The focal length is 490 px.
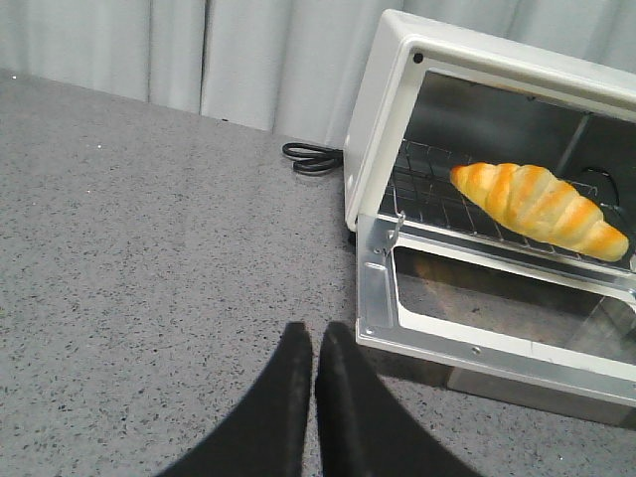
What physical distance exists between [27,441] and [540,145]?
1.858 feet

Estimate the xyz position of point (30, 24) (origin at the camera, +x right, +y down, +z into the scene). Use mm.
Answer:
(-372, -251, 638)

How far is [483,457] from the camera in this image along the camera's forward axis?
0.30m

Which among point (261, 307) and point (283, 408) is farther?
point (261, 307)

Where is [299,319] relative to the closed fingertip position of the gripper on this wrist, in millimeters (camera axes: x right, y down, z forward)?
(-14, 44, 257)

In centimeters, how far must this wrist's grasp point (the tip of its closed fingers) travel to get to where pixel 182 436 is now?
19.0

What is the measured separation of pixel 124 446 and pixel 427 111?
17.41 inches

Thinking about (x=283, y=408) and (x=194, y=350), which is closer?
(x=283, y=408)

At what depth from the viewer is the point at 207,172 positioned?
54.6 cm

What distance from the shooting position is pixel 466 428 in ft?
1.05

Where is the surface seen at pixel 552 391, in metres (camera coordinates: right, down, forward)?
(0.159, 0.118, 0.338)

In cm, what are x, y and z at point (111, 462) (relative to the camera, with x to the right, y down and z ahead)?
(-10.4, 12.3, 24.8)

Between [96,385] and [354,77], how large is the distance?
510 mm

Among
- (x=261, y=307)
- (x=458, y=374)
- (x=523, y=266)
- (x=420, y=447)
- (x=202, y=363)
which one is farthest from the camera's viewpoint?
(x=523, y=266)

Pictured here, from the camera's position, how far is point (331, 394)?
84mm

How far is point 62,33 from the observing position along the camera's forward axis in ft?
2.11

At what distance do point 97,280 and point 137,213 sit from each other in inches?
3.93

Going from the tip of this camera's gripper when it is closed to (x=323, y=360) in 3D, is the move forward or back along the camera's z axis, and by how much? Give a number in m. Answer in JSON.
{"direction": "back", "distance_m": 0.022}

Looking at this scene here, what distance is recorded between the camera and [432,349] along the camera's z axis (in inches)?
12.85

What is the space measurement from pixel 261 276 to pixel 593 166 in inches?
16.63

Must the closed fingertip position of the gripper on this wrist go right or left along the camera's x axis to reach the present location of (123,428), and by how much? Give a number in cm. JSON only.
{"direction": "left", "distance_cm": 10.4}

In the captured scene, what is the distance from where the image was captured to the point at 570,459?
0.32 meters

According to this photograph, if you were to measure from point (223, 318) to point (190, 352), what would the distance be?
4.0 cm

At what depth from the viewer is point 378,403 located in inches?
3.07

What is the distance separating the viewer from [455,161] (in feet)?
1.76

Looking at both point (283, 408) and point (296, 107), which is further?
point (296, 107)

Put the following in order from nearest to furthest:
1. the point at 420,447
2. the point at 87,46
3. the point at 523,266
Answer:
the point at 420,447
the point at 523,266
the point at 87,46
